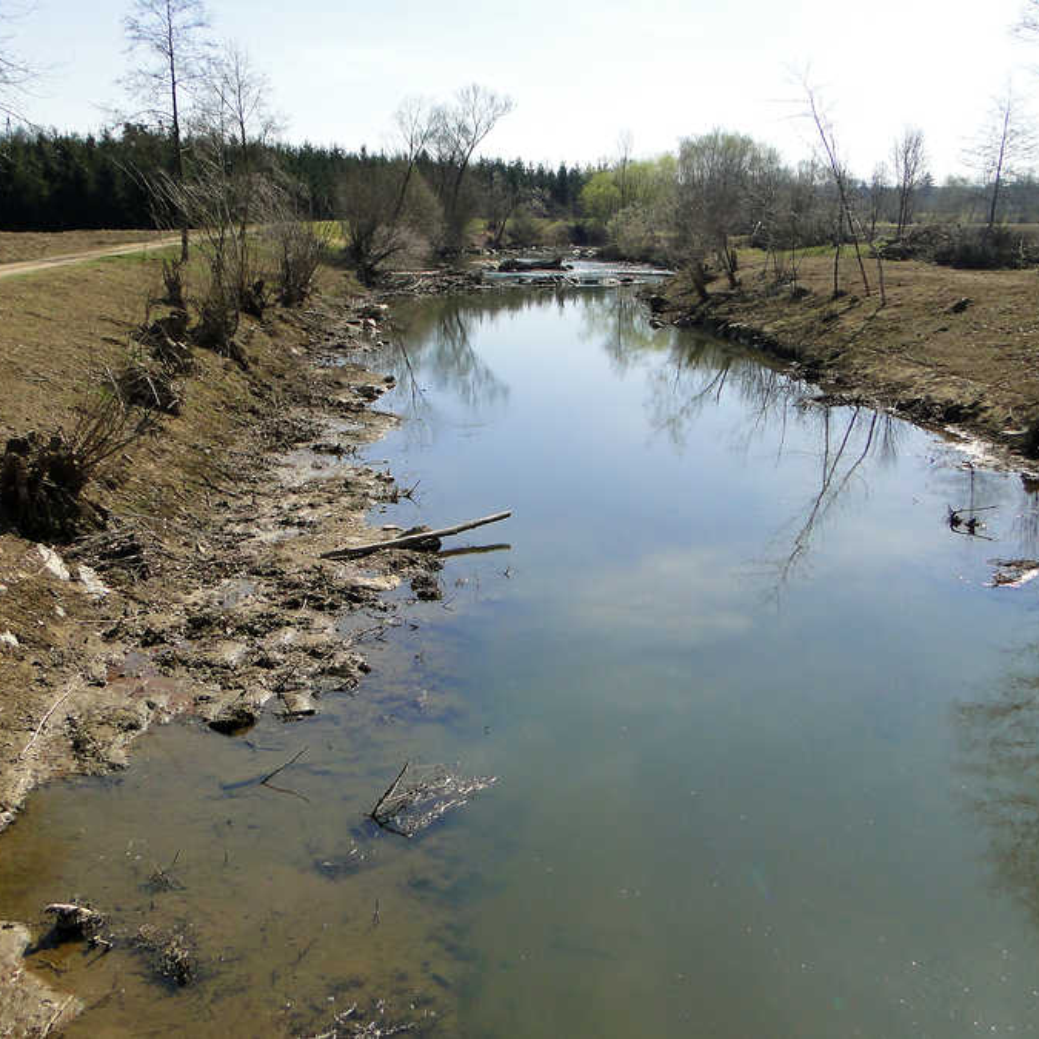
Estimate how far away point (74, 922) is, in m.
4.906
